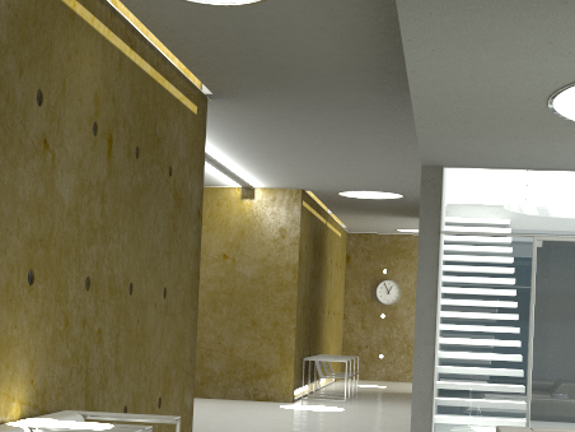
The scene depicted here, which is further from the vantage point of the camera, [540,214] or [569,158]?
[540,214]

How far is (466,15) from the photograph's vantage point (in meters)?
5.23

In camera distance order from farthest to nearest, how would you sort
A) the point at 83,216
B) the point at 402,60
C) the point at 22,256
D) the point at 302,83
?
1. the point at 302,83
2. the point at 402,60
3. the point at 83,216
4. the point at 22,256

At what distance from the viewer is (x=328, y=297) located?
21959mm

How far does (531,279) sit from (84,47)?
4640mm

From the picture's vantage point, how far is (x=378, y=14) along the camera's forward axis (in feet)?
24.6

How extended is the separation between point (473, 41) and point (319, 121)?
593 cm

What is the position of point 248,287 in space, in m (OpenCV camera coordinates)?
(-0.60, 1.11, 17.45)

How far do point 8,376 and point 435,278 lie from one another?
4.88 m

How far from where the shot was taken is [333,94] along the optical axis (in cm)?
1019

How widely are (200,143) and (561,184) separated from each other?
3276 millimetres

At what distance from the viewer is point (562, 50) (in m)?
5.76

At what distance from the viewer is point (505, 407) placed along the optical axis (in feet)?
32.1

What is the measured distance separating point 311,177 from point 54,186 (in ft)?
31.5

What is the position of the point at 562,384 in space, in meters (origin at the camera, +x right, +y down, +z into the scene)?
(2.41, 1.46, 9.71)

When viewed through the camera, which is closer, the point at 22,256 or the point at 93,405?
the point at 22,256

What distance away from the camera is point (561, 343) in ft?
32.0

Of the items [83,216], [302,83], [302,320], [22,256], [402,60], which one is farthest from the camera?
[302,320]

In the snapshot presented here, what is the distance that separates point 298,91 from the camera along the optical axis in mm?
10112

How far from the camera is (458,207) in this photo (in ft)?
32.9

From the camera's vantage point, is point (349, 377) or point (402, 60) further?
point (349, 377)

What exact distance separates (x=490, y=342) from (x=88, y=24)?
464cm

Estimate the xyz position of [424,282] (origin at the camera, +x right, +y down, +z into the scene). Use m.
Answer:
(1.22, 0.59, 10.00)
